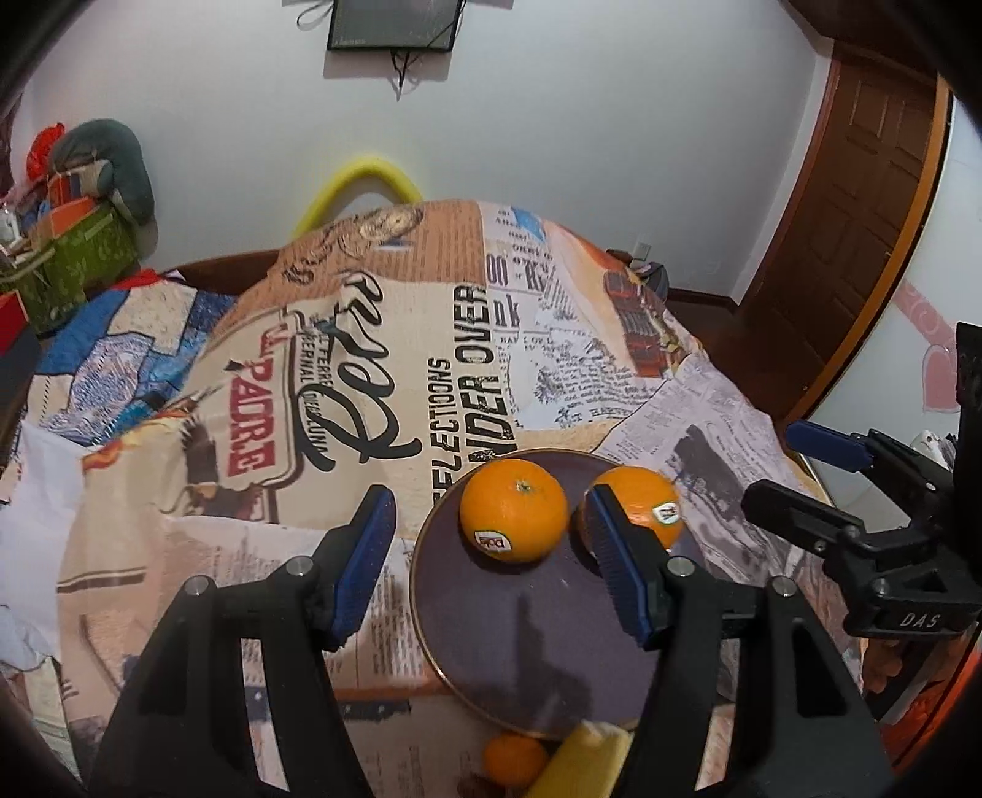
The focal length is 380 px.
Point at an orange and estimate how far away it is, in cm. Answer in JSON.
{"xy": [513, 505], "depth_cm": 19.5}
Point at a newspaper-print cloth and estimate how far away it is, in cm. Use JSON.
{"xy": [407, 344], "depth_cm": 38.7}
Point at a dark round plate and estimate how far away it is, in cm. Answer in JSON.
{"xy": [533, 646], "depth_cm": 18.0}
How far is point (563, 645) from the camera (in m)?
0.182
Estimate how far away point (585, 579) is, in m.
0.215
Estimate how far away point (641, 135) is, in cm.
119.8
